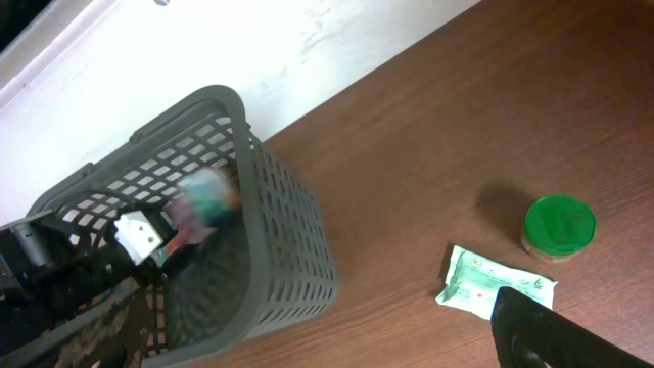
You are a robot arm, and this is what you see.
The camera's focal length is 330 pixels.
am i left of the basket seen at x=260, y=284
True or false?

false

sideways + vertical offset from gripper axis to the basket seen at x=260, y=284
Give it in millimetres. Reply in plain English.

It's 56 mm to the left and 126 mm down in the gripper's frame.

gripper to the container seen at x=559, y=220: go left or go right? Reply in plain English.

My answer: right.

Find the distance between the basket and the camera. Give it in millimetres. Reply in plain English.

Roughly 284 mm from the viewpoint.

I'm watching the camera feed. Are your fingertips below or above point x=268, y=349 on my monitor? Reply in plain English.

In the picture, the fingertips are above point x=268, y=349.

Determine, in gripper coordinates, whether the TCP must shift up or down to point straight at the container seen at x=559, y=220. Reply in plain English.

Shift down.

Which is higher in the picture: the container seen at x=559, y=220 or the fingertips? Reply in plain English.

The container seen at x=559, y=220 is higher in the picture.

